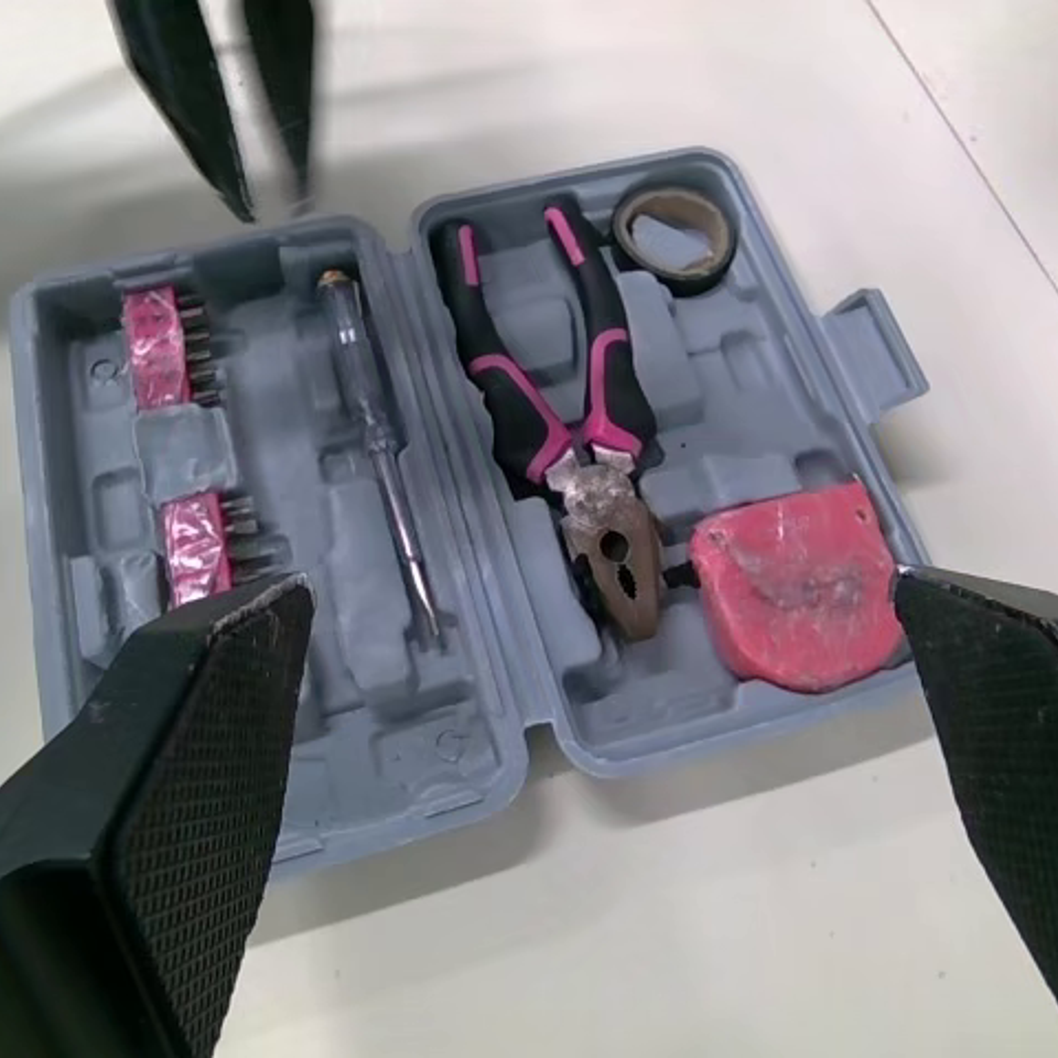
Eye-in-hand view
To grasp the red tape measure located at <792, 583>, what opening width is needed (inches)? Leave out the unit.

2.2

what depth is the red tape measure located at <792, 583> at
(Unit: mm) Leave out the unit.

244

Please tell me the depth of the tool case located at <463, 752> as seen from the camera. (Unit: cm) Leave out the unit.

22.9

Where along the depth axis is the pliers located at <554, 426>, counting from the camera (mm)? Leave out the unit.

262

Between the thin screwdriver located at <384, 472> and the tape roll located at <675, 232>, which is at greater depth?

tape roll

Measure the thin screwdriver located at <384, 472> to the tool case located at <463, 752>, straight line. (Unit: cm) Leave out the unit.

8.6

